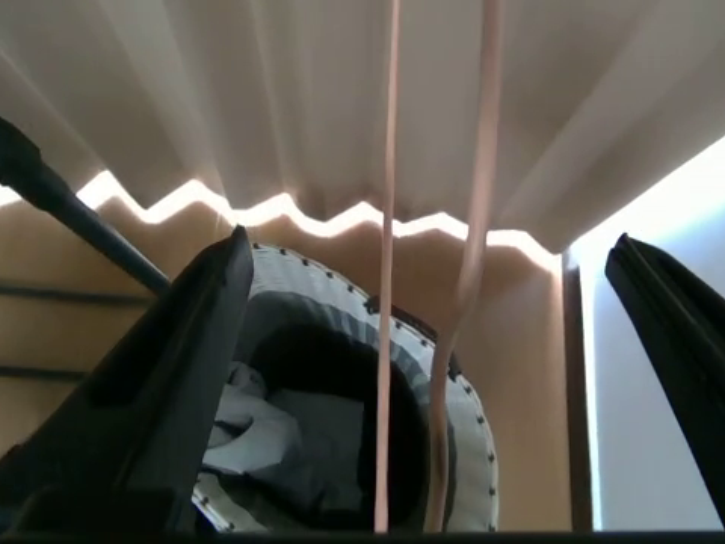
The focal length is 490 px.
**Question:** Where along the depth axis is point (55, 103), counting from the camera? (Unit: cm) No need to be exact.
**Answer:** Maybe 74 cm.

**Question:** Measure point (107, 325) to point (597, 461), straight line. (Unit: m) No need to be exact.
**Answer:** About 0.95 m apart.

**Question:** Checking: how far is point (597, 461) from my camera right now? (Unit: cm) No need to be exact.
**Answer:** The camera is 88 cm from point (597, 461).

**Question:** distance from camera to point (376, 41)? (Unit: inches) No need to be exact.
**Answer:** It's 23 in away.

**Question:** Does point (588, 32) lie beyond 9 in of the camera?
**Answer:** Yes

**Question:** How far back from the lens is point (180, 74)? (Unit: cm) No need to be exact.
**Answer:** I'd say 67 cm.

